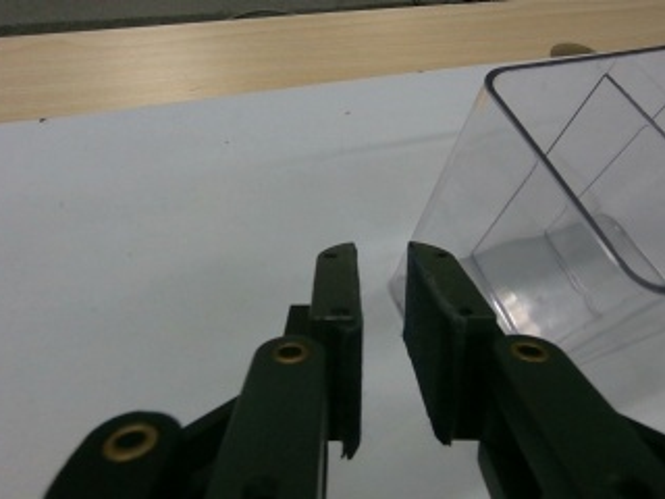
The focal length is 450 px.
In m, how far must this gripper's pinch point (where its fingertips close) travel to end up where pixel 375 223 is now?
0.092

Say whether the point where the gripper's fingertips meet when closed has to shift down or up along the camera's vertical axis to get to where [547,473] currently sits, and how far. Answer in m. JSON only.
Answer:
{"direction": "down", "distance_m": 0.017}

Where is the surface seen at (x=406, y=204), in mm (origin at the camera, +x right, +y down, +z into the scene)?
(35, -21, 211)

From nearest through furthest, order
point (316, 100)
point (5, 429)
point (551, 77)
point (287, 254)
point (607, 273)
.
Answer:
point (607, 273) → point (551, 77) → point (5, 429) → point (287, 254) → point (316, 100)

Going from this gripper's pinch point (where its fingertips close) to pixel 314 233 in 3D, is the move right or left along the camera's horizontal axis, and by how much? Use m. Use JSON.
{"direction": "left", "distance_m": 0.020}

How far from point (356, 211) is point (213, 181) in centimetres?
6.6

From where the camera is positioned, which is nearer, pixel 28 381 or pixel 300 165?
pixel 28 381

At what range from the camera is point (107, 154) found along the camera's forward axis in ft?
0.672

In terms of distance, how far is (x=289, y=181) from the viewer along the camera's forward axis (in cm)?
21.0

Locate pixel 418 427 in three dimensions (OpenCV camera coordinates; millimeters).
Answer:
(31, 63, 158)

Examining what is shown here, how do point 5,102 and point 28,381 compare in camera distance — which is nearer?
point 28,381

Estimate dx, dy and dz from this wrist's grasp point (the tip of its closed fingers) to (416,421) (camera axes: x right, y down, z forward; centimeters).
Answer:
(1.7, 5.3, 4.6)

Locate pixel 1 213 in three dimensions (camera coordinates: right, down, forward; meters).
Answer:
(-0.132, -0.015, 0.182)

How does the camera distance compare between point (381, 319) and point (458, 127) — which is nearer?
point (381, 319)

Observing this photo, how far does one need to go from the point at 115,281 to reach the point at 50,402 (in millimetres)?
46

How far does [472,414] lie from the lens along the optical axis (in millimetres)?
75

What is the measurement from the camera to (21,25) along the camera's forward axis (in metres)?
1.280

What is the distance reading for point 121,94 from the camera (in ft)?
0.841

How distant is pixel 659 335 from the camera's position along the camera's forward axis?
0.624 ft

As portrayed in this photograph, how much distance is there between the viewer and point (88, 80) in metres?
0.260

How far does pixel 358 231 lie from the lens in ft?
0.656

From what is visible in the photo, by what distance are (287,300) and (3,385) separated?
98mm

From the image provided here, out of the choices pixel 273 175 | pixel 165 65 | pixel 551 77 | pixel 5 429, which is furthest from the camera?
pixel 165 65

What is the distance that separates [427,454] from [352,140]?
149 millimetres

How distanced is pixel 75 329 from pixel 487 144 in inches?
5.88

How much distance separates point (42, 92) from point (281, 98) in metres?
0.133

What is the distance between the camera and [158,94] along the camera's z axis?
10.23 inches
